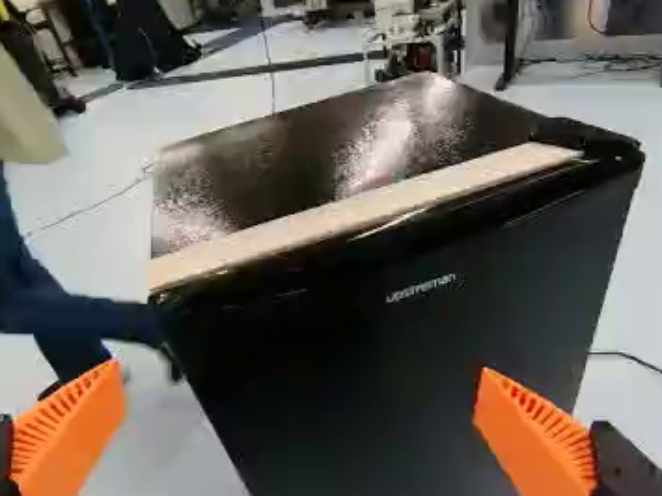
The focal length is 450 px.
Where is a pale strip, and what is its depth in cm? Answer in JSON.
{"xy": [360, 215], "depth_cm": 41.6}
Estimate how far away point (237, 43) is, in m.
5.648
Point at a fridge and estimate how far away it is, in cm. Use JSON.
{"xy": [409, 353], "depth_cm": 46.3}
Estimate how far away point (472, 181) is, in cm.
42.6
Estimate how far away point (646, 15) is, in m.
2.598
